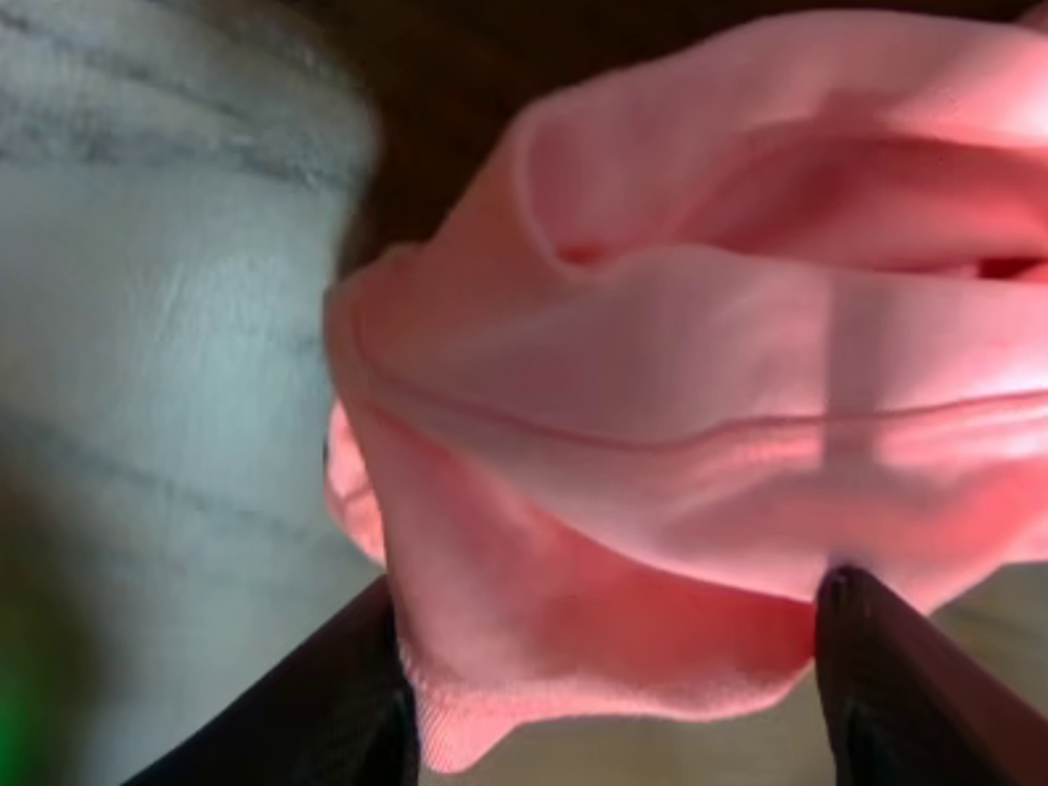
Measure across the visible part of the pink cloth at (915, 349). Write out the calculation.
Real size ≈ 9.2 cm
Edges: (824, 13), (978, 577)
Size in pixels = √((978 - 824)² + (577 - 13)²) = 585 px
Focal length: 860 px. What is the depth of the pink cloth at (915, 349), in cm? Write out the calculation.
Distance from the camera = focal length × real size / size in pixels = 860 × 9.2 / 585 = 13.5 cm
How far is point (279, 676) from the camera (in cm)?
6.8
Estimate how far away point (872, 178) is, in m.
0.131
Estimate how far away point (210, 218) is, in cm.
11.8
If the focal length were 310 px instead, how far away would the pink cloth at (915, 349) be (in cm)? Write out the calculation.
Distance from the camera = focal length × real size / size in pixels = 310 × 9.2 / 585 = 4.9 cm
